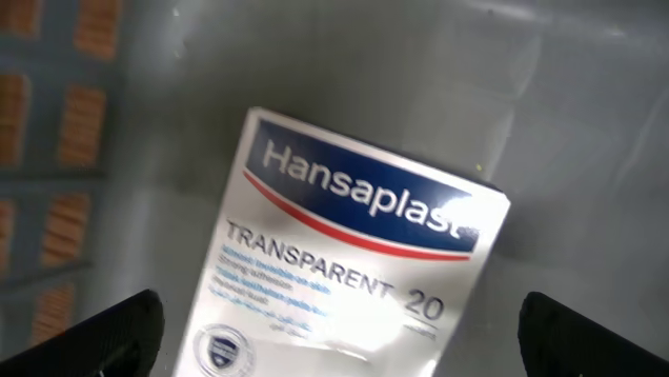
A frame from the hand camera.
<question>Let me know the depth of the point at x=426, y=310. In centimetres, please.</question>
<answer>Somewhere near 11.5 centimetres.</answer>
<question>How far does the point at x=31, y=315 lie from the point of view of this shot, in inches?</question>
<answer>Around 4.6 inches.</answer>
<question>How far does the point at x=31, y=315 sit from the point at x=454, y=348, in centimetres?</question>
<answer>Around 15.1 centimetres, point to point.</answer>
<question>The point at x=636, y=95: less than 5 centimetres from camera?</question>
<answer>no</answer>
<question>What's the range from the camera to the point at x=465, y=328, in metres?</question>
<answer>Approximately 0.123 metres.</answer>
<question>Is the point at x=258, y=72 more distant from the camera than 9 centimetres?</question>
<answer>yes</answer>
